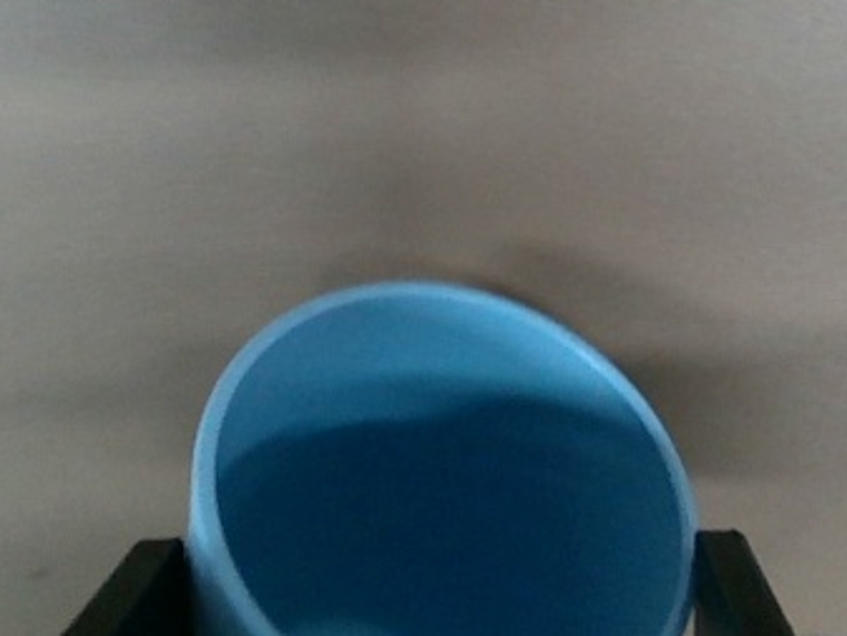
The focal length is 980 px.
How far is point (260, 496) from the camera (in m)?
0.178
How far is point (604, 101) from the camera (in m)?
0.179
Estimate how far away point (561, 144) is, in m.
0.183
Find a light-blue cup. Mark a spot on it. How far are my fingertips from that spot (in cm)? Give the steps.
Where the fingertips would meet: pixel (442, 561), depth ≈ 16.4 cm
Light-blue cup: pixel (441, 529), depth ≈ 19.8 cm
Ahead = object depth − fingertip depth = 19.8 − 16.4 = 3.4 cm
Right of the fingertips ≈ -0.3 cm
Down from the fingertips ≈ 0.6 cm
Total distance = √(ahead² + right² + down²) = √(3.4² + (-0.3)² + 0.6²) = 3.5 cm
